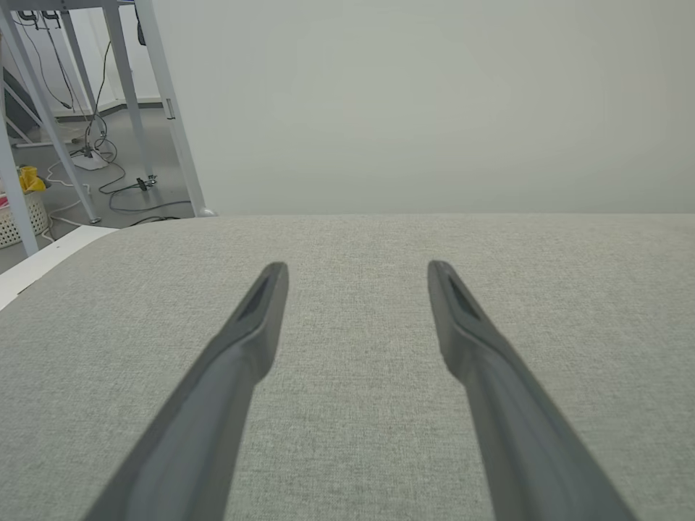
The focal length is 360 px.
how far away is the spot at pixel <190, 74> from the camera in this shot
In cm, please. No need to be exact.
57 cm
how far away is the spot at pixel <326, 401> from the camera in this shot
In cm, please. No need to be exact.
22 cm
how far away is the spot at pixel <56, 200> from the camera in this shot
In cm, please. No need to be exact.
141 cm
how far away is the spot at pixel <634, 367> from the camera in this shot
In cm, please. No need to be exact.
22 cm
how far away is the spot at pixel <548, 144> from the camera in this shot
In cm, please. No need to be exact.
57 cm
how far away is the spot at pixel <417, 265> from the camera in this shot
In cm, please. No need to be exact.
32 cm
